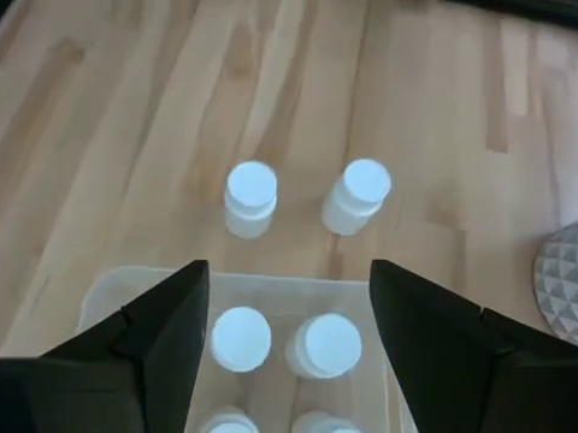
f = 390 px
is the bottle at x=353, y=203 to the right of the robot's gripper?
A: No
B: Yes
B
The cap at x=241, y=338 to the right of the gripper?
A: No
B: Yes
A
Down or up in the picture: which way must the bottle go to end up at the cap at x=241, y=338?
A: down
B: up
A
